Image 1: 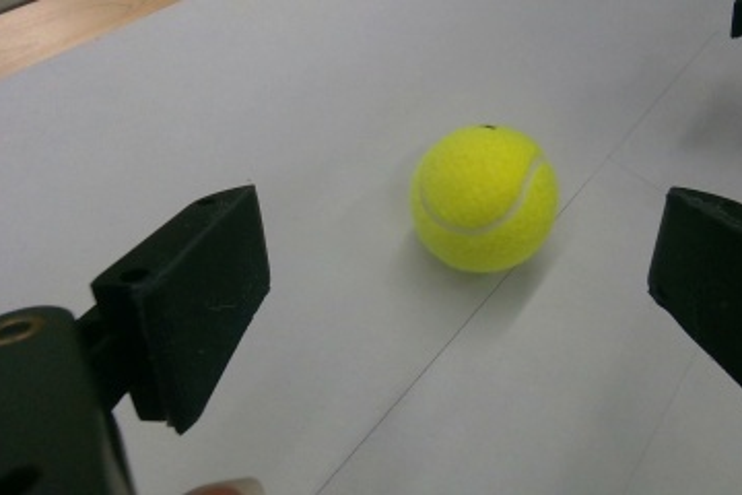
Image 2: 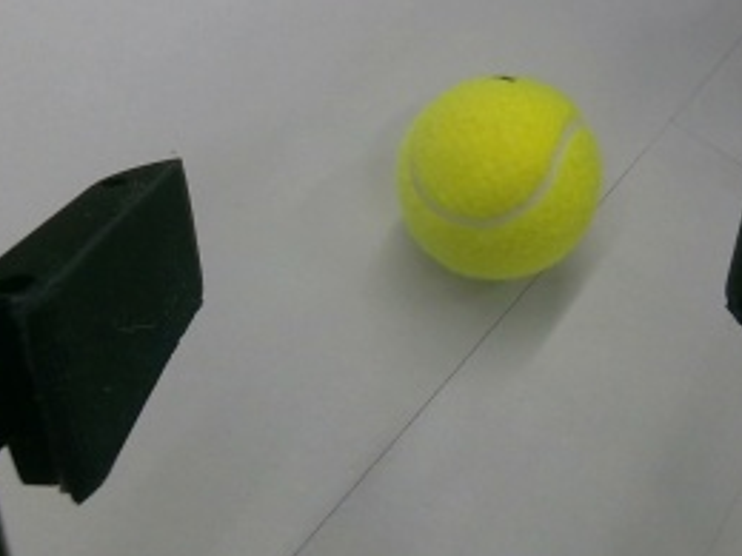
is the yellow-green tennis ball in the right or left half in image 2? right
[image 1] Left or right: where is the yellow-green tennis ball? right
